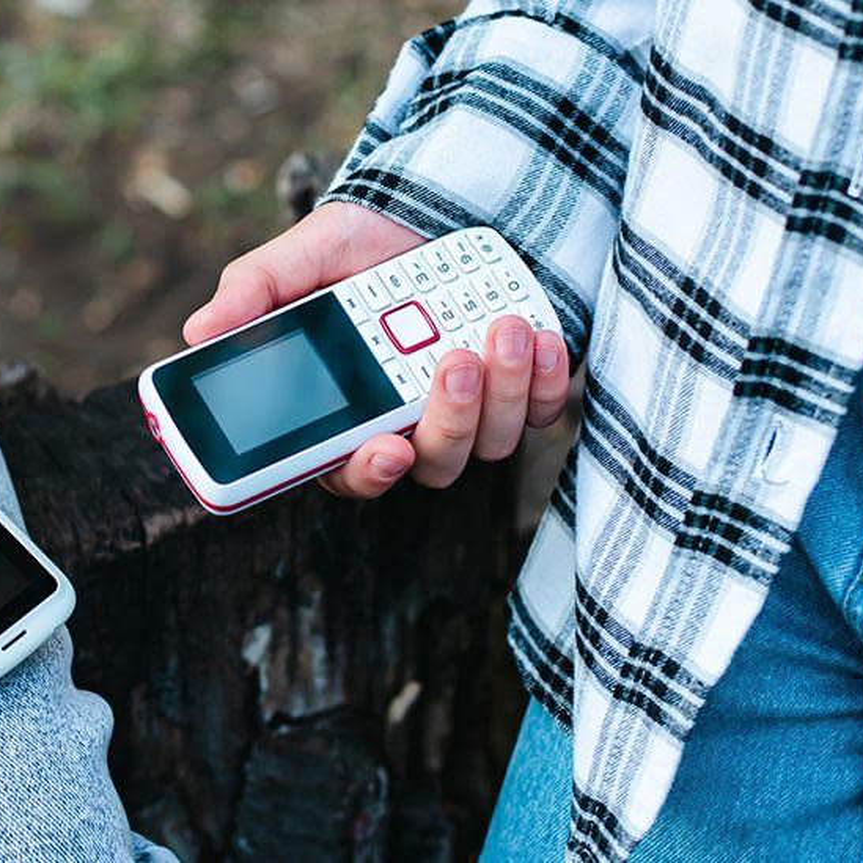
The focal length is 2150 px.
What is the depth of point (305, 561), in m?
0.73
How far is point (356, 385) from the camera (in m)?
0.61
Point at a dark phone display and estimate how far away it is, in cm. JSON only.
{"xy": [274, 389], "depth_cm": 60.6}
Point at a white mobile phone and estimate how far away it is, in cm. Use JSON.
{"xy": [330, 367], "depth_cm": 61.1}
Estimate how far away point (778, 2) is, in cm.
52.3
